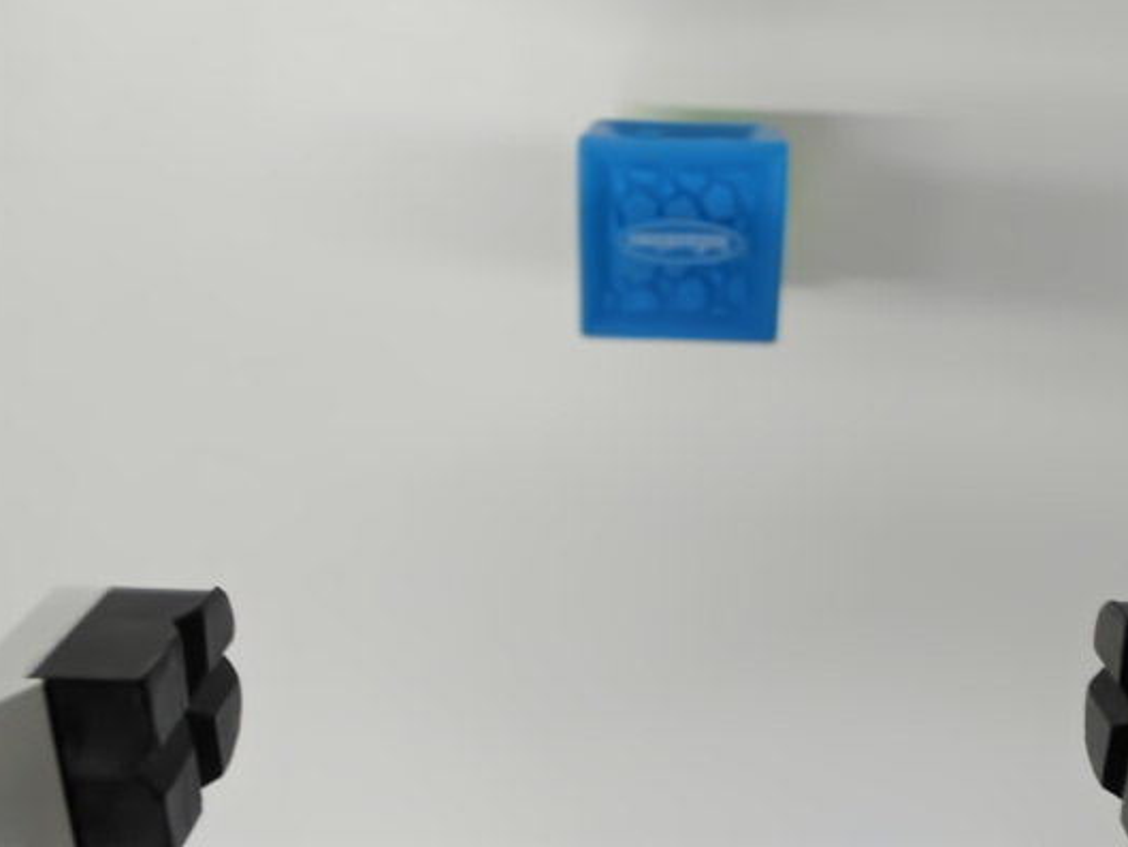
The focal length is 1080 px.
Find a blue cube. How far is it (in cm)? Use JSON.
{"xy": [681, 197], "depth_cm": 27.7}
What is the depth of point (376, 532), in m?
0.420
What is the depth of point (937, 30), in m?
0.364
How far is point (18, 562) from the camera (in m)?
0.424
